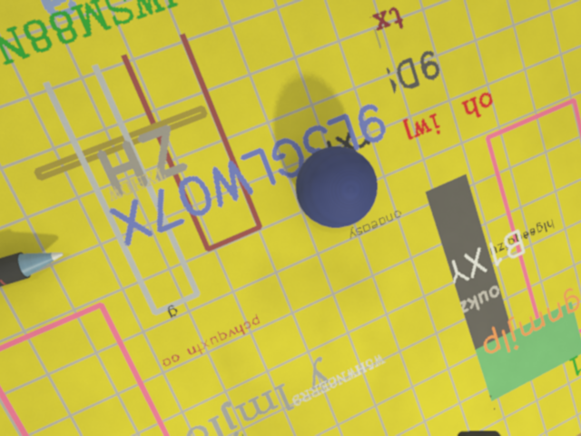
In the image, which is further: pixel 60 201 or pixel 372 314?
pixel 372 314

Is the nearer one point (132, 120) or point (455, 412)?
point (132, 120)

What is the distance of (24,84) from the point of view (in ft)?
0.697

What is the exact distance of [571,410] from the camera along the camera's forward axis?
322 mm

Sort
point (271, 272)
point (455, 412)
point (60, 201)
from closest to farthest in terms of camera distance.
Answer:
point (60, 201) → point (271, 272) → point (455, 412)

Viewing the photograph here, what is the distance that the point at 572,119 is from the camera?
289 millimetres

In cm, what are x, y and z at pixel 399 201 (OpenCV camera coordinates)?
(6.5, -1.0, 26.8)

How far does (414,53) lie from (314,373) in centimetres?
19.8

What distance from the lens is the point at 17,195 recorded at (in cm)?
21.8

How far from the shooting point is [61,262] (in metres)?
0.227

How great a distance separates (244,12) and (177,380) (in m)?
0.205

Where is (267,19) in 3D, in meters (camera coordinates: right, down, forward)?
(-0.013, -0.105, 0.236)

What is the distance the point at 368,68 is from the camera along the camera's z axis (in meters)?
0.253

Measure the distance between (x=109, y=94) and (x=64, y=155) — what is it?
39mm

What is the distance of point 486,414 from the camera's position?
305 mm

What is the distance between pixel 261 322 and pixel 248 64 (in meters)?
0.145

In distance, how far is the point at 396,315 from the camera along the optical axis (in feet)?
0.913

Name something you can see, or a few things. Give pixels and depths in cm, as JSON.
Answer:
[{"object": "ball", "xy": [336, 186], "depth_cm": 21.4}]
